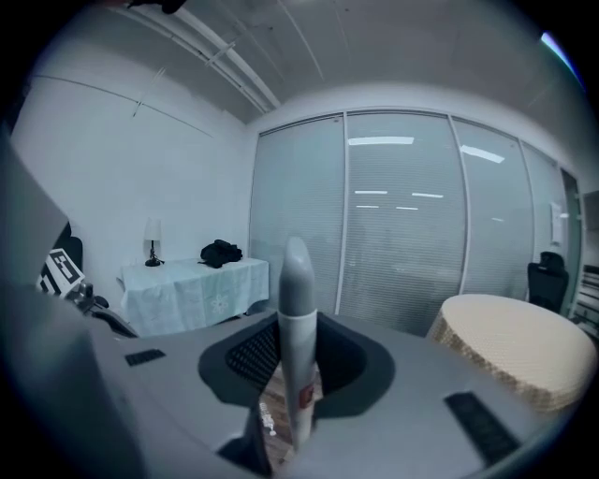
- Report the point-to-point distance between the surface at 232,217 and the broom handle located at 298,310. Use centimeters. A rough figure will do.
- 179 centimeters
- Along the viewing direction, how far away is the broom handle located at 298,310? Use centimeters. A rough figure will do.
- 8 centimeters
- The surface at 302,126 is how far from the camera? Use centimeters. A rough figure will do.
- 129 centimeters
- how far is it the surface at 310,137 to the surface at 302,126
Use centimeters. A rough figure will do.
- 19 centimeters
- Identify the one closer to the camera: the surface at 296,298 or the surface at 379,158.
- The surface at 296,298
